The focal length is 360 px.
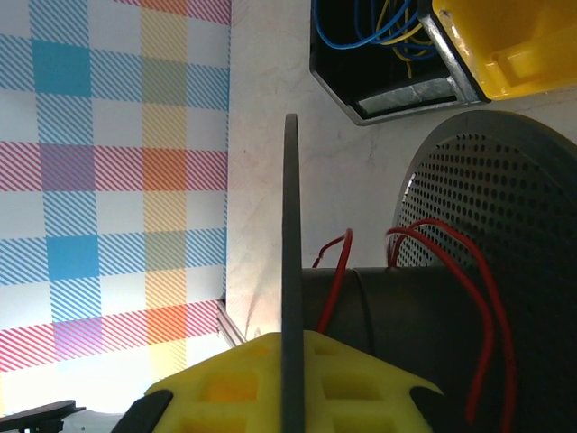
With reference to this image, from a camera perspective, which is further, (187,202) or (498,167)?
(187,202)

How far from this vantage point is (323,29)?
0.267 m

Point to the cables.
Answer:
[341,271]

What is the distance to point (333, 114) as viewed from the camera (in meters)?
0.392

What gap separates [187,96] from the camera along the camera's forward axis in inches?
28.91

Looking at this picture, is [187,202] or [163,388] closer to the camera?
[163,388]

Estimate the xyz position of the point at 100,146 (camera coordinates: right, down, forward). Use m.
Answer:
(-0.355, -0.137, 0.679)

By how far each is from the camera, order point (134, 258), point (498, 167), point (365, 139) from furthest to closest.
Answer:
point (134, 258) > point (365, 139) > point (498, 167)

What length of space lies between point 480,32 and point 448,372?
0.165m

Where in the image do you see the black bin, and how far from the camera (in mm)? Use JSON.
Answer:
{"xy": [397, 95], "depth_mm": 249}

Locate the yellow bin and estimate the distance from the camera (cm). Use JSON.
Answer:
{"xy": [514, 54], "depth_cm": 17.5}

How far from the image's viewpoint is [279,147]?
0.516 m

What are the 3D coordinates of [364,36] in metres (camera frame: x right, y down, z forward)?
(0.065, -0.146, 0.283)

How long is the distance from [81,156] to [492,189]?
71.7 centimetres

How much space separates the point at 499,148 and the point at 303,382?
0.112m

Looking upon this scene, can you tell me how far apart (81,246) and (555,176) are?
766 millimetres

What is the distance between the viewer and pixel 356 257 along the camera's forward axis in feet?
1.199

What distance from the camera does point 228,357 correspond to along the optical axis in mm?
76

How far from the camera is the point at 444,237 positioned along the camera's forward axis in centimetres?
16.2

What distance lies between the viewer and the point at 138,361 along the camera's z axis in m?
0.789
